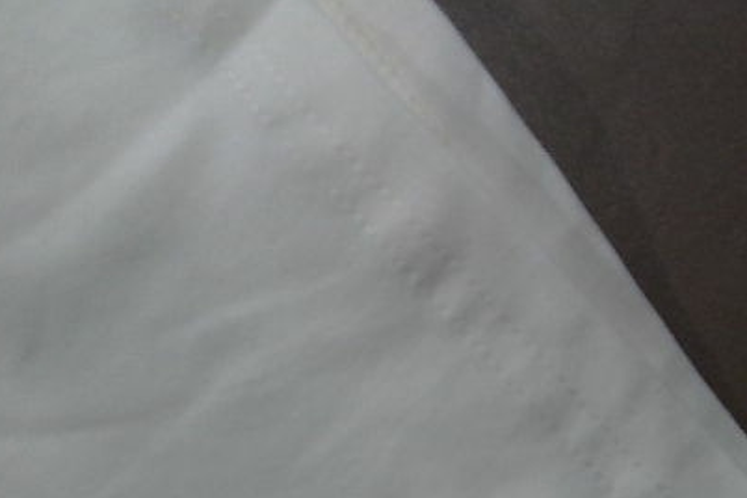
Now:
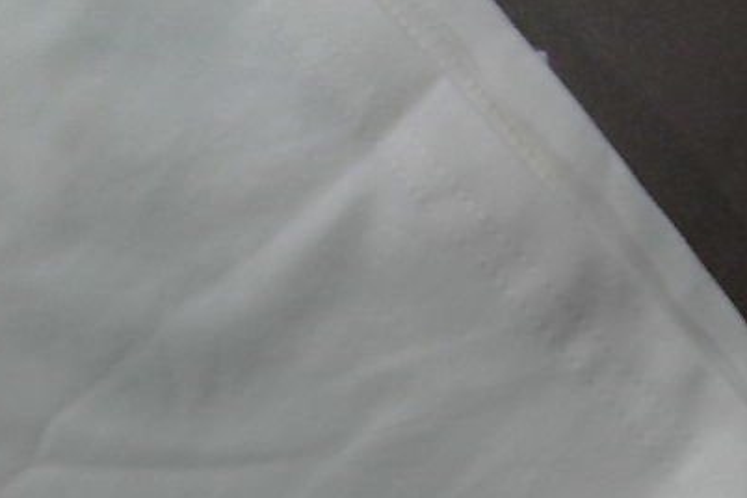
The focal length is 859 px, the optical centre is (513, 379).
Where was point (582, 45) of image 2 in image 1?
out of view
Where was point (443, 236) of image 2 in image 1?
[296, 169]
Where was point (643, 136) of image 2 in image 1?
[523, 56]
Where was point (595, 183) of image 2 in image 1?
[467, 108]
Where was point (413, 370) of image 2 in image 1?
[263, 321]
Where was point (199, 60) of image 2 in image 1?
out of view
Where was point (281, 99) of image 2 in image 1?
[113, 12]
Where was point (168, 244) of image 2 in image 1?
out of view
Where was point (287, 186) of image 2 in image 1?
[120, 112]
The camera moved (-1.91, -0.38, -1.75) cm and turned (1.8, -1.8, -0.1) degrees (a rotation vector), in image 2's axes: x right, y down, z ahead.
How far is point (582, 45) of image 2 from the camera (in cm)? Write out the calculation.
Same point in image 1: out of view, so can't triangulate
Depth by eye: about 17.1 cm
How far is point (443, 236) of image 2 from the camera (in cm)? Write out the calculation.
Same point in image 1: (296, 169)
Lens distortion: small
Without the rotation = (296, 169) rotated by (-1.8, 1.8, 0.1) degrees = (326, 198)
Parallax in x = 326 - 443 = -117 px
Pixels from centre = 326 - 513 = -187 px
Depth = (focal length * move right - pixels from centre * move ahead) / parallax = (859 * (-1.91) - (-187) * (-1.75)) / (-117) = (-1640.69 - 327.25) / (-117) = -1967.94 / (-117) = 16.8 cm
